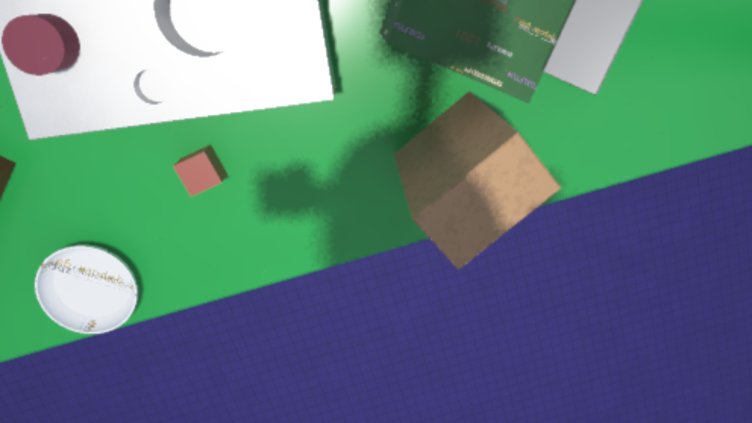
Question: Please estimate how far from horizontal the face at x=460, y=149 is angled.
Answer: 90 degrees

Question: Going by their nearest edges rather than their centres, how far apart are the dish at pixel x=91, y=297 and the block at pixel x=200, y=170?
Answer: 2.6 inches

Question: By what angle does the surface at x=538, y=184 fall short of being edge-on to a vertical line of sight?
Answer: 90 degrees

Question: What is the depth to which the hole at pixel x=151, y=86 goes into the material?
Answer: 0.4 inches

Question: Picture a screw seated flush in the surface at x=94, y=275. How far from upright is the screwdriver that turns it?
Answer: 0 degrees

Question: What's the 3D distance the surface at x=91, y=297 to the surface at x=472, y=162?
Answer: 11.1 inches

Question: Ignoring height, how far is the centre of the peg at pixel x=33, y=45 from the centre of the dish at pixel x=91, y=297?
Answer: 6.2 inches

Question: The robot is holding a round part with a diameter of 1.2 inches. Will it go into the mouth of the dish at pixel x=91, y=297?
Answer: yep

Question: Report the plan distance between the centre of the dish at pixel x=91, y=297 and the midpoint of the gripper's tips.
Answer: 7.8 inches

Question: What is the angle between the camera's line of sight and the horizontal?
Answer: 72 degrees

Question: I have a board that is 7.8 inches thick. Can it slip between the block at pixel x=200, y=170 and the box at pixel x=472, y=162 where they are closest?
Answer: nope

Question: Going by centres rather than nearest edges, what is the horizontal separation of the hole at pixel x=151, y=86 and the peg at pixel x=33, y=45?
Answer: 2.0 inches

